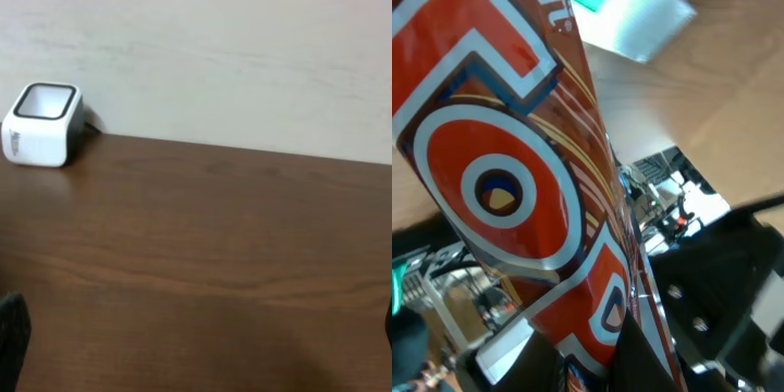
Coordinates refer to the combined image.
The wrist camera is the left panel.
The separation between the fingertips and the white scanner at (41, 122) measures 17.3 inches.
